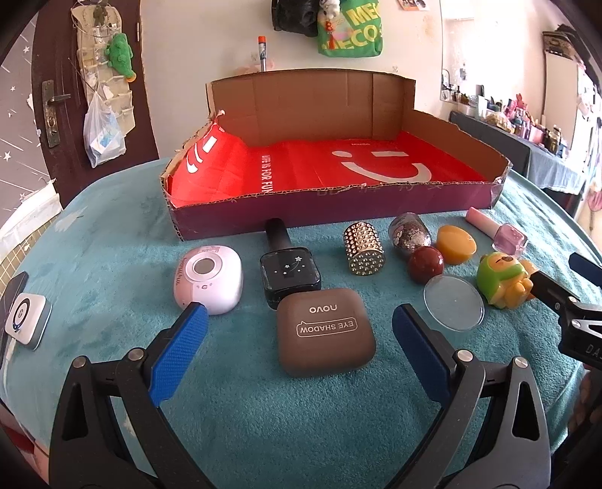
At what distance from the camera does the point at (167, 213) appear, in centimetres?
About 23.5 centimetres from the camera.

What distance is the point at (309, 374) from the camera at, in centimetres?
The point at (309, 374) sits about 9.7 centimetres away.

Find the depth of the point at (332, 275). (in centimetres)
It's roughly 15.7 centimetres from the lens.

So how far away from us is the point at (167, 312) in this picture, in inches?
The point at (167, 312) sits about 5.2 inches away.

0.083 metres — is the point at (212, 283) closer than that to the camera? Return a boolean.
False

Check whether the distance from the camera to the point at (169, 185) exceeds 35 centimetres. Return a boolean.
False

